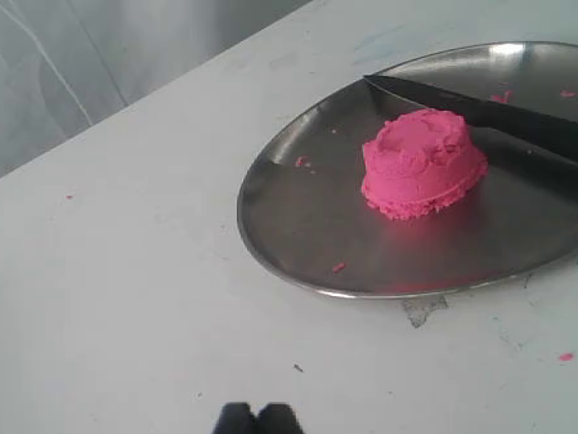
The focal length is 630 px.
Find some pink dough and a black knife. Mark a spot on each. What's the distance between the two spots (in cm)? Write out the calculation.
Pink dough: at (424, 162), depth ≈ 36.3 cm
Black knife: at (522, 125), depth ≈ 36.8 cm
Offset in the image plane ≈ 6.1 cm
Depth offset = 36.8 - 36.3 = 0.5 cm
Distance = √(offset in the image plane² + depth offset²) = √(6.1² + 0.5²) = 6.1 cm
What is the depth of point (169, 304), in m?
0.419
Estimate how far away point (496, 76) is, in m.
0.438
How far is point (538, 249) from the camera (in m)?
0.331
